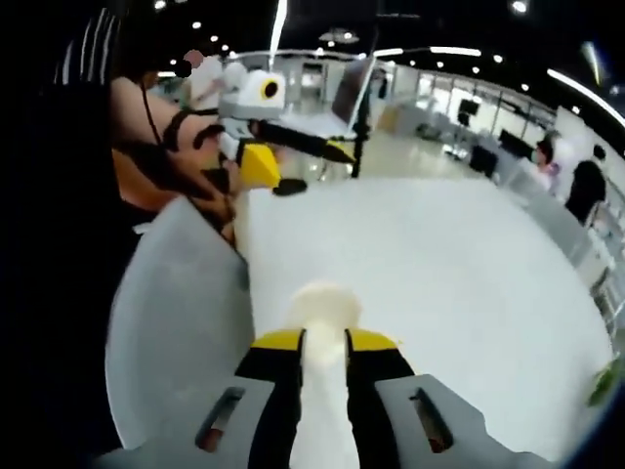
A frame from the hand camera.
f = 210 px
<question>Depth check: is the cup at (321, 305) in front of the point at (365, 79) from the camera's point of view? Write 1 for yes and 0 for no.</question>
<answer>1</answer>
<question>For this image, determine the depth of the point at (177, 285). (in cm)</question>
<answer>21.0 centimetres</answer>
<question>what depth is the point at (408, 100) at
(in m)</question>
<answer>4.146 metres</answer>
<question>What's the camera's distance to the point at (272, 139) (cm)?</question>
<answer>24.3 centimetres</answer>
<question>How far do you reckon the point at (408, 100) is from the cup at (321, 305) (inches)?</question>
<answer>228.6 inches</answer>
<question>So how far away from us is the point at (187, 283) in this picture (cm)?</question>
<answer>22.9 centimetres</answer>
